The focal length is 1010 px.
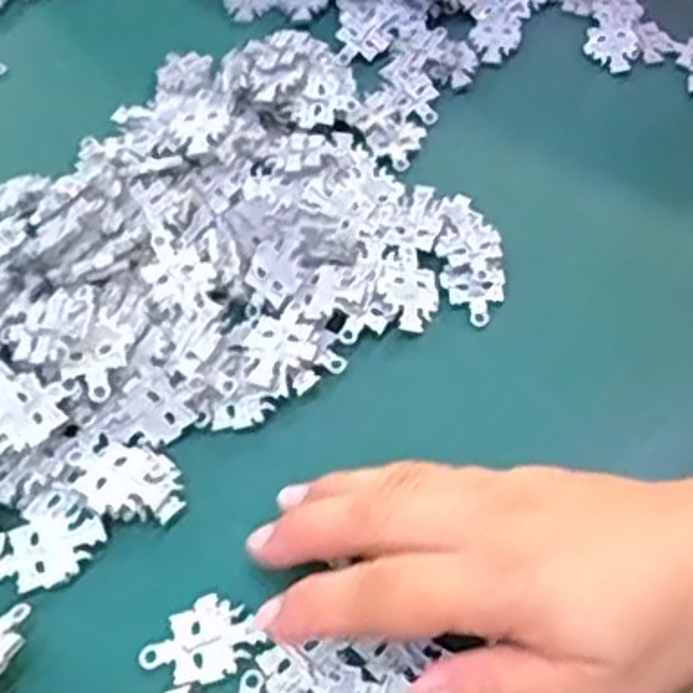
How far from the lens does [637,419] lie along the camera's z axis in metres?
0.382

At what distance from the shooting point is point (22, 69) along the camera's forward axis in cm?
49.3

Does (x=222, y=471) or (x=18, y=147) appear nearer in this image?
(x=222, y=471)

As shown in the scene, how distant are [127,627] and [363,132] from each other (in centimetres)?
22.8

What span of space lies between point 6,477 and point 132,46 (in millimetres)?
233

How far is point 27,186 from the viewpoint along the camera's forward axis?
0.435 m

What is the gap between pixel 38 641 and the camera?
0.341 meters

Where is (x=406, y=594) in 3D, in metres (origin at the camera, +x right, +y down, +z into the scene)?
(0.018, 0.069, 0.295)

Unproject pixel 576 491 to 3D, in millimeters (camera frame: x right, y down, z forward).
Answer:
(72, 45, 314)

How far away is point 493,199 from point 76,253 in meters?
0.168

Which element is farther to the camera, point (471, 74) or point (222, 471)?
point (471, 74)

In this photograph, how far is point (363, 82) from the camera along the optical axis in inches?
18.53

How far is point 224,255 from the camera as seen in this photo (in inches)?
15.86

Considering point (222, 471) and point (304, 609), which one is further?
point (222, 471)

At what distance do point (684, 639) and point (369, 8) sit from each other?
33.7cm

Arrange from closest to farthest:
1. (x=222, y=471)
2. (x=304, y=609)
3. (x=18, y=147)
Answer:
(x=304, y=609), (x=222, y=471), (x=18, y=147)

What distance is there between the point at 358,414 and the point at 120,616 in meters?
0.103

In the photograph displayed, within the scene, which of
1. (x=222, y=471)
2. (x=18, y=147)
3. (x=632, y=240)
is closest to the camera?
(x=222, y=471)

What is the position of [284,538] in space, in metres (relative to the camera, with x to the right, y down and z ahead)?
(-0.018, 0.059, 0.332)

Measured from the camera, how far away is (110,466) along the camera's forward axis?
366mm

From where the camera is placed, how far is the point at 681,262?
41.0cm

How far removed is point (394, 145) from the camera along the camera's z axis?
44.9 cm

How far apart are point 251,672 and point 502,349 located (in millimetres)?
148
